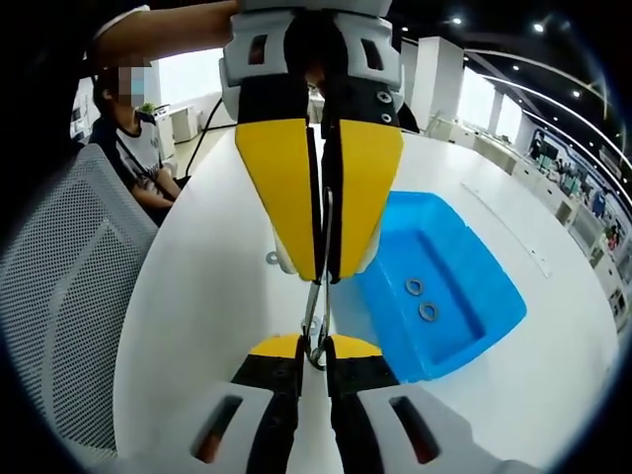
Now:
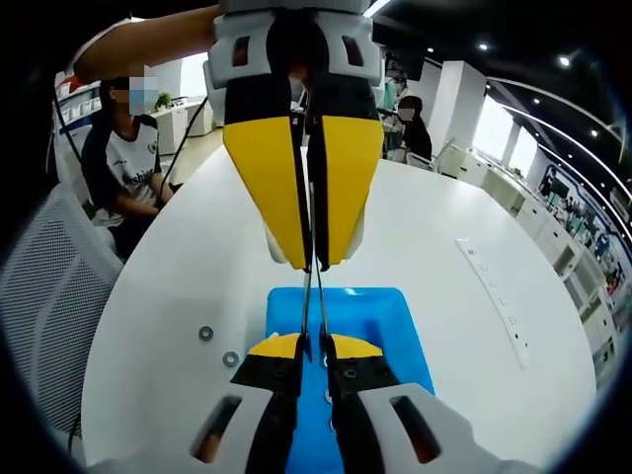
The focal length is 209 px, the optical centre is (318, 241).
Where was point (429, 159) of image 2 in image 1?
[417, 132]
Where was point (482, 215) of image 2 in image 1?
[478, 168]
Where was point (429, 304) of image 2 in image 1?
hidden
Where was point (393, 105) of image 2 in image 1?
hidden
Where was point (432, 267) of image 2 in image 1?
[448, 199]
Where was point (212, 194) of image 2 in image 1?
[238, 161]
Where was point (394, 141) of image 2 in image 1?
hidden
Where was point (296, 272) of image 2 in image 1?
hidden
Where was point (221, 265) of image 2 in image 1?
hidden
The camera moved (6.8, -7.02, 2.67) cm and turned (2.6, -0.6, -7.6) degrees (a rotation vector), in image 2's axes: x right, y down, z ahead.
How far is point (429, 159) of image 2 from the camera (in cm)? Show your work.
In image 1: (417, 132)
Lens distortion: too large to triangulate
Depth ~ 180.7 cm
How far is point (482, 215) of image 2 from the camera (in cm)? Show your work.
In image 1: (478, 168)
Lens distortion: too large to triangulate
Depth ~ 51.3 cm
